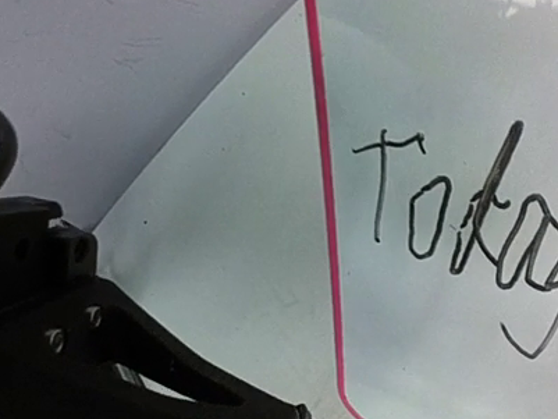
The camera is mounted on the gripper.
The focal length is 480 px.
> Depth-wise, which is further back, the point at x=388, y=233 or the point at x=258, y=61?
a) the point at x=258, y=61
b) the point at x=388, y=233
a
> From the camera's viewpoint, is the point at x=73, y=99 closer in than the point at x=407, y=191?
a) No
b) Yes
a
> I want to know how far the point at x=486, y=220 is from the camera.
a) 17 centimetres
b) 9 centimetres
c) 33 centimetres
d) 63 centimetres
a
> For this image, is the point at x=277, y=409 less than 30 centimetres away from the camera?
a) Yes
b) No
a
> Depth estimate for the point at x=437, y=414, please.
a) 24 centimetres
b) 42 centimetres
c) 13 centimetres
a
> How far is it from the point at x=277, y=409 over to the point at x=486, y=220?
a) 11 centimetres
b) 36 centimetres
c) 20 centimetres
a
